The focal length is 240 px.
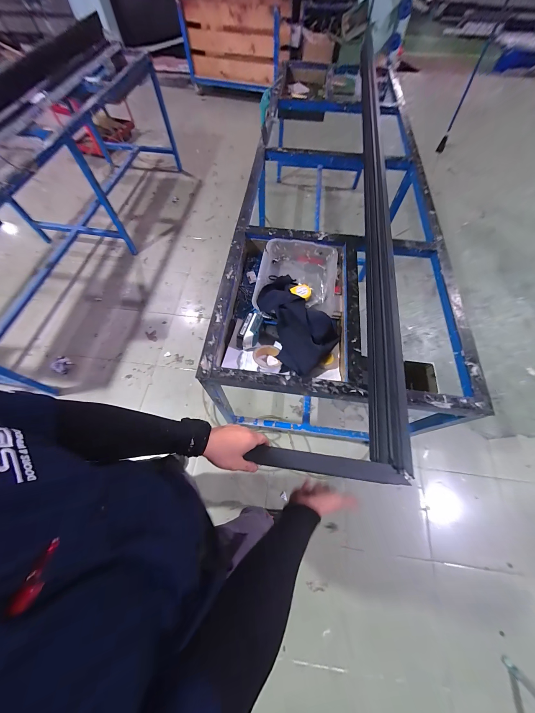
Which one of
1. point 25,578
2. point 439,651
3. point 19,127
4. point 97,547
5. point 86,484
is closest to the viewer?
point 25,578

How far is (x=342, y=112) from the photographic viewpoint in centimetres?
161.9

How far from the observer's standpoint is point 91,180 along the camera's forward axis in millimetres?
1581

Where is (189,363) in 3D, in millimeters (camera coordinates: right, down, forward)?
(-514, 48, 1611)

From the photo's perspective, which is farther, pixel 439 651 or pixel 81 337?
pixel 81 337

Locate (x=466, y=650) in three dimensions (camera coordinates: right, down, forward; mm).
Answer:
(836, 1240, 1025)

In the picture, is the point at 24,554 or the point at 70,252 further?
the point at 70,252

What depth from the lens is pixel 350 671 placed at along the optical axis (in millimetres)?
1002

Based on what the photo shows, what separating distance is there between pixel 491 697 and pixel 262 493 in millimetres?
1166

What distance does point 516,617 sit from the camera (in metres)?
1.043

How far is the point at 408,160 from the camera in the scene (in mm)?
1248

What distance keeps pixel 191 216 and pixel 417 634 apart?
3111 millimetres

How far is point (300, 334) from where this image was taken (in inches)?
30.83

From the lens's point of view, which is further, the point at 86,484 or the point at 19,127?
the point at 19,127

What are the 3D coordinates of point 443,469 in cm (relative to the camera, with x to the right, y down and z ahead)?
(96.2, 61.7, 133.1)

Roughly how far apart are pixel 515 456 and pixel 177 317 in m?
2.301

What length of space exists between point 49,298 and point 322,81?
105.94 inches

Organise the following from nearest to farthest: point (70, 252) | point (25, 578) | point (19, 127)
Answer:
point (25, 578) < point (19, 127) < point (70, 252)

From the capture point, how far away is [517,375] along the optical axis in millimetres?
1609

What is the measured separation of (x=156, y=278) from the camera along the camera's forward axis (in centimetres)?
201.1

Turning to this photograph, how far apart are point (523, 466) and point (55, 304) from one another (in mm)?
3274

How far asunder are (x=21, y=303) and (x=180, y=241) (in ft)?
4.215

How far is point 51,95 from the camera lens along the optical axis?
154.8cm
